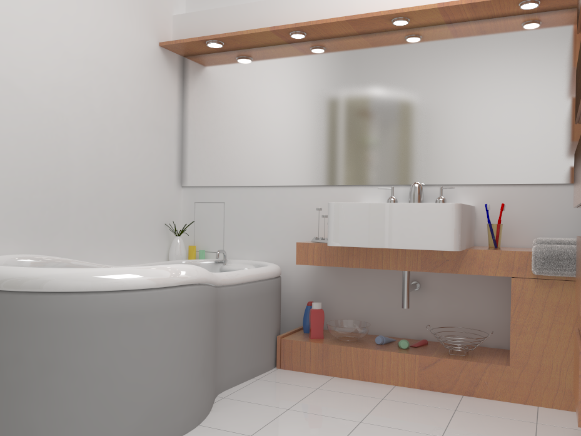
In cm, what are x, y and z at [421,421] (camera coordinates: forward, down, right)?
(231, 85, 55)

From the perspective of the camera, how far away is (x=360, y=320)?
3.26 meters

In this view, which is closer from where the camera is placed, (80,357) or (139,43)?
(80,357)

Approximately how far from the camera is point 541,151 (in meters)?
2.84

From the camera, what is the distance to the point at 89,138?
10.0 ft

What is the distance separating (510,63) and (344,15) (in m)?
0.95

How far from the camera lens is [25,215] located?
2.70 meters

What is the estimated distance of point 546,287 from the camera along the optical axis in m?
2.51

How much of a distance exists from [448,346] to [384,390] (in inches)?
15.3

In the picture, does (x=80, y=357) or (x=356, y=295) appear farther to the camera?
(x=356, y=295)

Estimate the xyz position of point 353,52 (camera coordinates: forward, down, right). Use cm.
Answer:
(328, -98, 37)

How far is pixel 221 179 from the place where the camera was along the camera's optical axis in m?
3.67

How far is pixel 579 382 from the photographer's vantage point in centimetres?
173

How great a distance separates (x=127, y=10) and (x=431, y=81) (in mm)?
1828

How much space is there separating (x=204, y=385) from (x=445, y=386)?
3.92 feet

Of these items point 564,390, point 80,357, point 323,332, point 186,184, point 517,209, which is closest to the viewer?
point 80,357

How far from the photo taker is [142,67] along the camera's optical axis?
3429 millimetres

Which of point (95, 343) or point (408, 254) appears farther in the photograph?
point (408, 254)

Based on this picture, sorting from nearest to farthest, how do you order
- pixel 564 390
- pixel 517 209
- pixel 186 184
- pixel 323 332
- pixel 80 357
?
pixel 80 357
pixel 564 390
pixel 517 209
pixel 323 332
pixel 186 184

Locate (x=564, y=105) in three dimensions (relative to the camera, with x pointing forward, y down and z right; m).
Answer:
(2.80, -0.57, 1.39)

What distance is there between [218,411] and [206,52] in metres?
2.34

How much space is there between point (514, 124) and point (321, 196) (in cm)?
116

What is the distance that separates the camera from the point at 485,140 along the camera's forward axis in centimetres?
296
